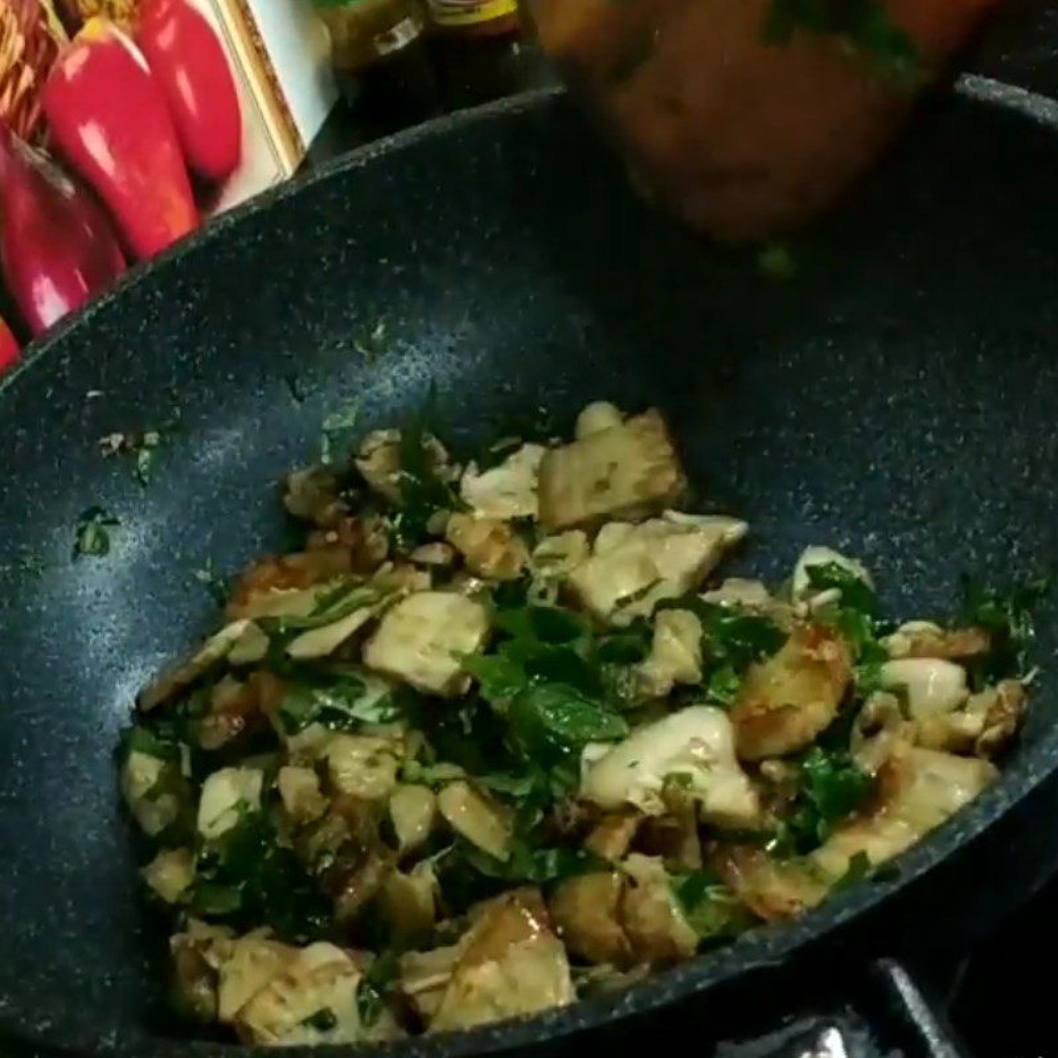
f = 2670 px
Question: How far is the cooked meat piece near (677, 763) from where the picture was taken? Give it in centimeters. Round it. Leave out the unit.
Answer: 57

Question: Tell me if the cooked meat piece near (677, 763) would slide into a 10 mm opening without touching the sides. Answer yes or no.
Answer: no

